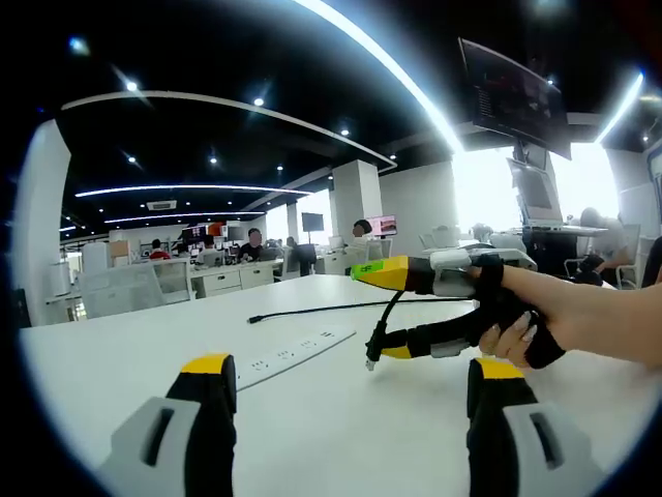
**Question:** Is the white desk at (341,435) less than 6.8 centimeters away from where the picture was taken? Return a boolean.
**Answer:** false

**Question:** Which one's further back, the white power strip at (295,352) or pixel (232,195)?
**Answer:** pixel (232,195)

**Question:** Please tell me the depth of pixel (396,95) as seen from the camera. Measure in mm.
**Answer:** It's about 2431 millimeters away.

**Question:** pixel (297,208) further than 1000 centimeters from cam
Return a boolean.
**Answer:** false

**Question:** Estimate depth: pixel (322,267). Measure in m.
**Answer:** Its depth is about 3.00 meters.

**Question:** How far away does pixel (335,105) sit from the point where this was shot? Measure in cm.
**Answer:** The camera is 261 centimeters from pixel (335,105).

